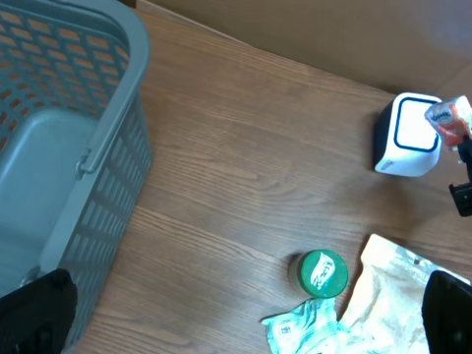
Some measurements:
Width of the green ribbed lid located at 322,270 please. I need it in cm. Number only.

6.8

